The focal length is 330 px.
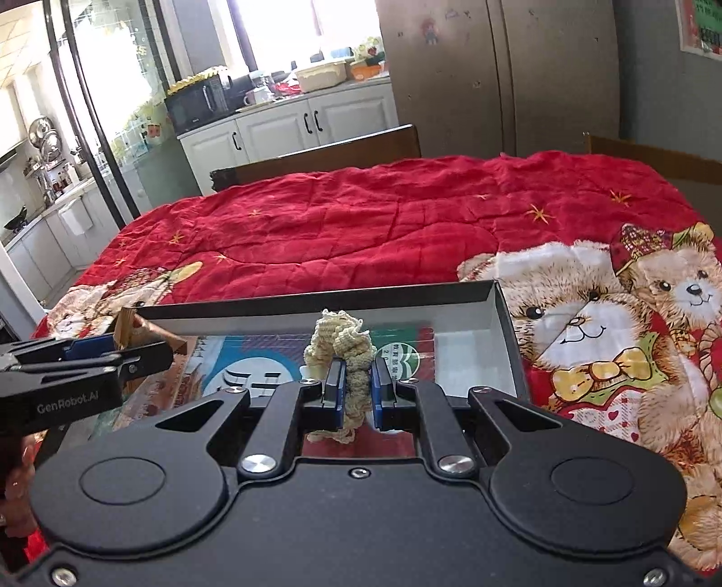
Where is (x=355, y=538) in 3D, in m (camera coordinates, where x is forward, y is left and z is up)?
(0.039, 0.001, -0.037)

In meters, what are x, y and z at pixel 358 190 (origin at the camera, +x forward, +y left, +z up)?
(0.408, 0.001, 0.116)

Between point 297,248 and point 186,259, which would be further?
point 186,259

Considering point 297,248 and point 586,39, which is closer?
point 297,248

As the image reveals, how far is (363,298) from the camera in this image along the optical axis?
213 millimetres

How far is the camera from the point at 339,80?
1538 mm

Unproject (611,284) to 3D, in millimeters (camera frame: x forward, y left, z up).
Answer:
(207, -196, -1)

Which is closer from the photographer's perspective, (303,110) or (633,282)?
(633,282)

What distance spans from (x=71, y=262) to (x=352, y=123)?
3230mm

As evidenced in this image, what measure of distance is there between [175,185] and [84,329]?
1938 millimetres

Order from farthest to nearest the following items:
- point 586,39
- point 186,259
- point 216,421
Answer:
point 586,39
point 186,259
point 216,421

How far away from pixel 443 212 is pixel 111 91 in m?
2.08

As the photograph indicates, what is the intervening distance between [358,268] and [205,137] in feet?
6.17

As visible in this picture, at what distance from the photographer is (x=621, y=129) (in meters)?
0.93

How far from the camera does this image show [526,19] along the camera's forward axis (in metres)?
0.77

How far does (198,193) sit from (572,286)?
2308 mm

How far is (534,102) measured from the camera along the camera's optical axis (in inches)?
37.94

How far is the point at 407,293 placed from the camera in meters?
0.21

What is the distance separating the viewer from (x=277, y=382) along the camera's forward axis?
0.20 m

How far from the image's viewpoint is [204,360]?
233 millimetres

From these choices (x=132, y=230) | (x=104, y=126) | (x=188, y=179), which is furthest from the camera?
(x=188, y=179)

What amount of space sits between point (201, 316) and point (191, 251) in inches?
7.67

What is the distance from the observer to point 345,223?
35.5 cm
